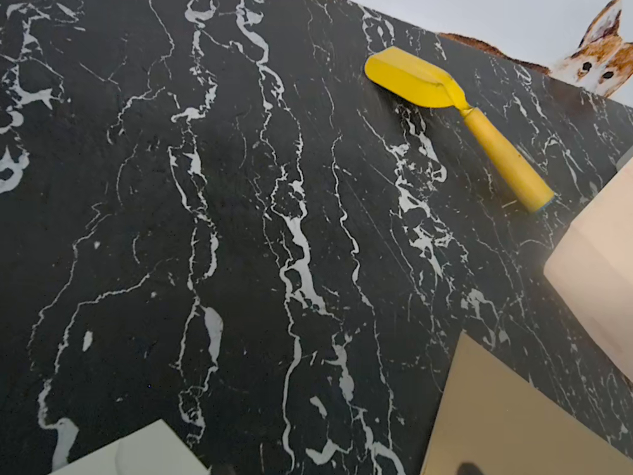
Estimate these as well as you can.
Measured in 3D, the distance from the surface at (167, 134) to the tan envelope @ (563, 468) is 12.1 inches.
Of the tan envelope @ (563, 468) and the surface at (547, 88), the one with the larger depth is the surface at (547, 88).
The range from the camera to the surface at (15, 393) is 6.9 inches.
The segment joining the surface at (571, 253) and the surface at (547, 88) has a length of 10.3 inches.
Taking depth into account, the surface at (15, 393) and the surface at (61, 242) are 2.6 inches apart.
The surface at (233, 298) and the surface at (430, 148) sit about 8.7 inches from each other.
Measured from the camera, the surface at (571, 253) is 14.1 inches away.
